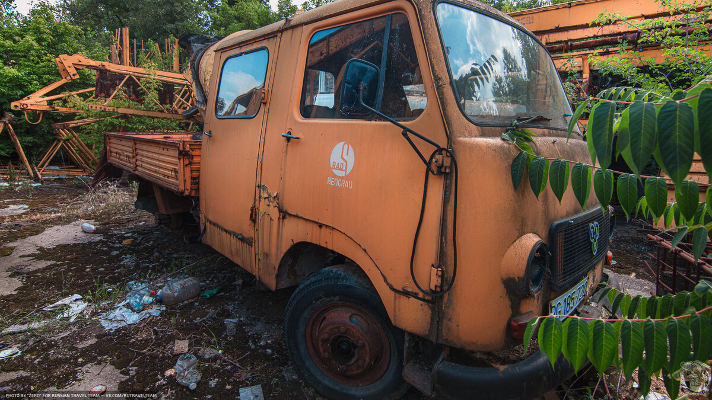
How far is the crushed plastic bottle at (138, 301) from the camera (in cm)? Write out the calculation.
Opposite edges: (128, 304), (150, 291)
True size ~ 25.9 cm
Size in pixels = sqrt((150 - 128)**2 + (304 - 291)**2) = 26 px
Focal length ~ 370 px
Depth = focal length * true size / size in pixels = 370 * 25.9 / 26 = 368.6 cm
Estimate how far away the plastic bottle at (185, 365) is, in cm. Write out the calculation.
Opposite edges: (174, 367), (197, 360)
True size ~ 18.6 cm
Size in pixels = sqrt((197 - 174)**2 + (367 - 360)**2) = 24 px
Depth = focal length * true size / size in pixels = 370 * 18.6 / 24 = 286.8 cm
